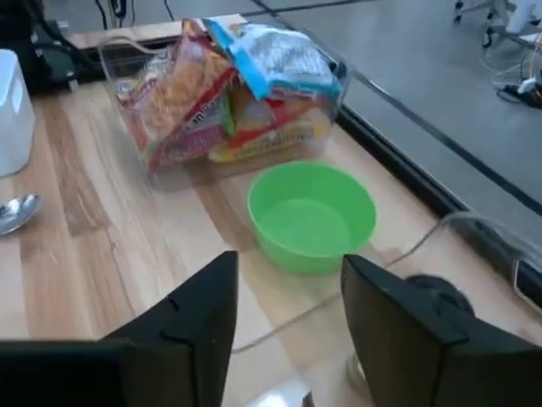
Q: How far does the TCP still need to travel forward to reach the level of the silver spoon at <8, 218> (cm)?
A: Around 22.0 cm
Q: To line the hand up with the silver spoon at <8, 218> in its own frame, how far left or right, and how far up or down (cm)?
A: Left: 24.4 cm and down: 7.5 cm
